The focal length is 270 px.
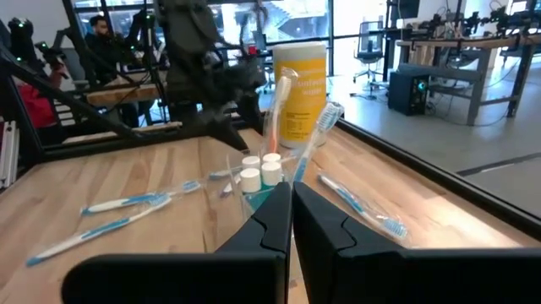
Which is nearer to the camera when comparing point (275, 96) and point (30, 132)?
point (275, 96)

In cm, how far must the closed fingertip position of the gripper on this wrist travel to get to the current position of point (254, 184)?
19.8

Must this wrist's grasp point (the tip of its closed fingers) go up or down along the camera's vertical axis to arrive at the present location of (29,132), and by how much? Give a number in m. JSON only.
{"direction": "up", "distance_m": 0.057}

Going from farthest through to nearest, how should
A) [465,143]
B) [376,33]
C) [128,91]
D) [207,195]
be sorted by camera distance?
[376,33], [465,143], [128,91], [207,195]

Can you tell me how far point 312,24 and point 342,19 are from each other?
1.711 ft

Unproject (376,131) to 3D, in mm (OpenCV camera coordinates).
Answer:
(1138, -193, 2913)

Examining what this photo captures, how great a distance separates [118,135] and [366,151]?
1.921ft

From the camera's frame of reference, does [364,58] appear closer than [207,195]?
No

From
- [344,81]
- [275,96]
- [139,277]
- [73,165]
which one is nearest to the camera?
[139,277]

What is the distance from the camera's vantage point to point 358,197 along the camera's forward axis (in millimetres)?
412

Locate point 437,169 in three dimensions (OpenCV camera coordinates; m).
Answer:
(0.265, 0.031, 0.431)

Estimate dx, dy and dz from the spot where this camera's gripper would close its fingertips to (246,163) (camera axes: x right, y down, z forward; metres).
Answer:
(-0.038, -0.002, 0.220)

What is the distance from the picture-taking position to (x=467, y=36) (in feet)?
9.725

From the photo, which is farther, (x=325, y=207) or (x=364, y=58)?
(x=364, y=58)

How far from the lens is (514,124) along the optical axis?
2.751 metres

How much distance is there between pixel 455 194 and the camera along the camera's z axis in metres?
0.393

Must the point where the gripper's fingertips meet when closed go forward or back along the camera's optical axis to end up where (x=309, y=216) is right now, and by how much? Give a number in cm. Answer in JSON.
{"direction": "back", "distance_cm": 3.2}

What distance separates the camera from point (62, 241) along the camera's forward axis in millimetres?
373

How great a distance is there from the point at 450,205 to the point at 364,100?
154.90 inches

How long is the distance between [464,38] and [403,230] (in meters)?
3.271

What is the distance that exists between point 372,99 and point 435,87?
3.287 feet

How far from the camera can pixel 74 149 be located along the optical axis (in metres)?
0.661

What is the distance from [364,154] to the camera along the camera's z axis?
545 millimetres

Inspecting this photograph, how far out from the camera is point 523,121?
2.820 m

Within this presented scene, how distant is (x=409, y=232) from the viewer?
0.332 m

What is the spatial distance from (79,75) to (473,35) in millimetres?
3716

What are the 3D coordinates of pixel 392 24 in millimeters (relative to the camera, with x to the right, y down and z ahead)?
(1714, -1730, 3792)
